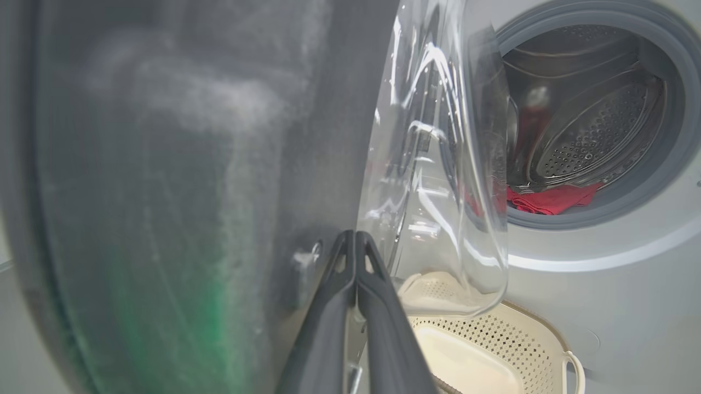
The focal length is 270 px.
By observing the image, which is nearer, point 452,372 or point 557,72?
point 557,72

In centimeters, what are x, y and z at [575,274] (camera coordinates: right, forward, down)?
(38.9, 44.8, 11.4)

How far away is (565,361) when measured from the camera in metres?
0.429

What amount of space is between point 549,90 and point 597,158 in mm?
134

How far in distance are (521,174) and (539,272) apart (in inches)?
7.11

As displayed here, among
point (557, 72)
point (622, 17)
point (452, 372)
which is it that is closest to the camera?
point (622, 17)

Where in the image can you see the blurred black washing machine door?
(164,163)

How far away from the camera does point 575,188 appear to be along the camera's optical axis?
0.432 metres

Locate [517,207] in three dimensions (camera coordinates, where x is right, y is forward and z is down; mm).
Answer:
(301, 477, -2)

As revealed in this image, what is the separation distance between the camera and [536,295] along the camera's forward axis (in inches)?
19.51

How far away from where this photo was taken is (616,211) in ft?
1.304

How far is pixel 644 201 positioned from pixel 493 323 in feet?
1.090

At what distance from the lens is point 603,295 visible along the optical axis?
0.442 m

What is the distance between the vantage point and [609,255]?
0.424m

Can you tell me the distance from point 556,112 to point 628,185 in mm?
152

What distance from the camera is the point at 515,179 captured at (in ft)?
1.605

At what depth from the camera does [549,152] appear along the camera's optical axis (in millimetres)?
444
